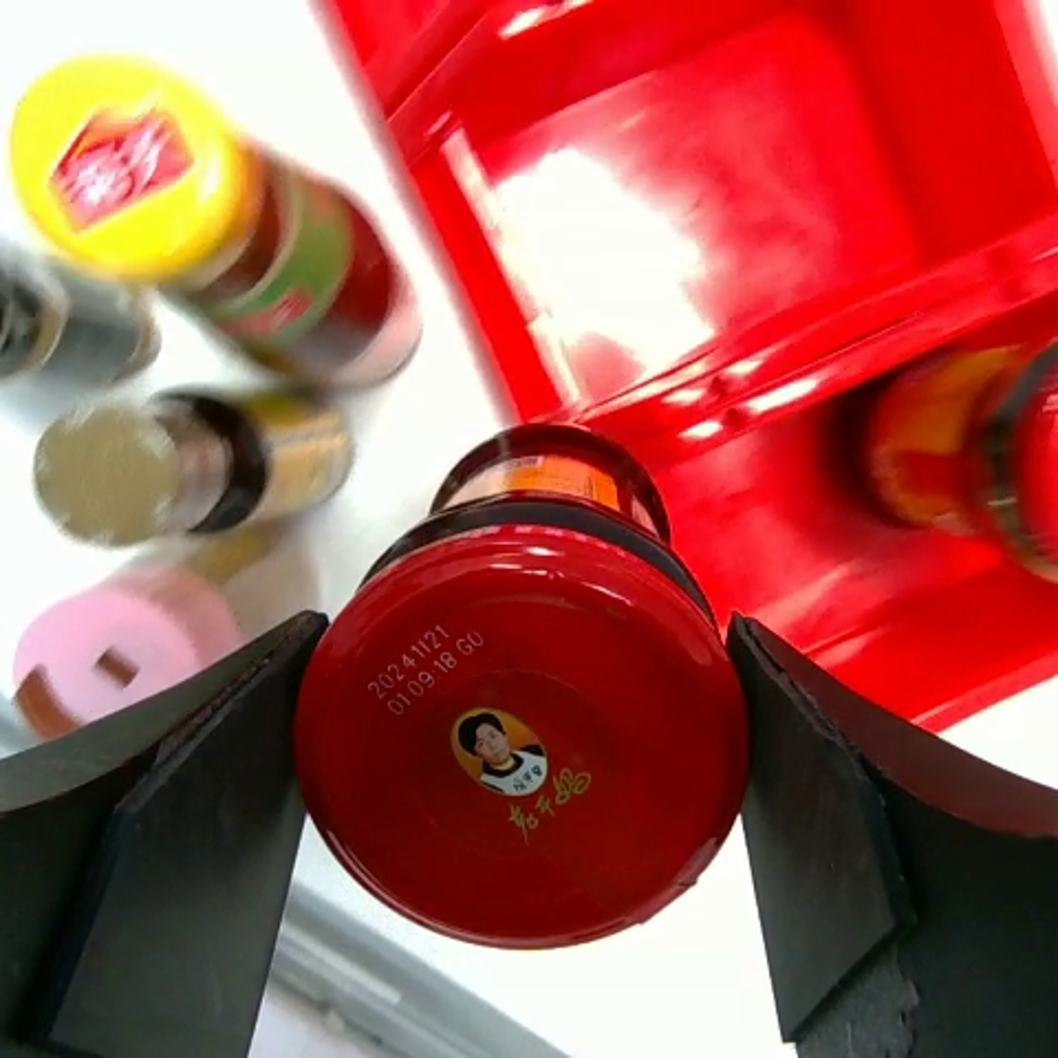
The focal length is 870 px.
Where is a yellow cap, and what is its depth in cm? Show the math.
Pixel: (135, 177)
Edges: (44, 231), (210, 103)
Apparent size = √((210 − 44)² + (231 − 103)²) = 210 px
True size ≈ 3.0 cm
Distance from the camera = focal length × true size / apparent size = 870 × 3.0 / 210 = 12.4 cm
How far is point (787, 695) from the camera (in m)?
0.110
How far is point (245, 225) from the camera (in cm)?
13.4
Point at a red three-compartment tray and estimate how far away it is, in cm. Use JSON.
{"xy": [708, 210], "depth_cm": 30.9}
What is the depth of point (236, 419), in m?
0.208
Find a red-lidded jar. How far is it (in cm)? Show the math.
Pixel: (523, 728)
Edges: (385, 902), (674, 554)
Apparent size = √((674 − 385)² + (902 − 554)²) = 452 px
True size ≈ 6.6 cm
Distance from the camera = focal length × true size / apparent size = 870 × 6.6 / 452 = 12.7 cm
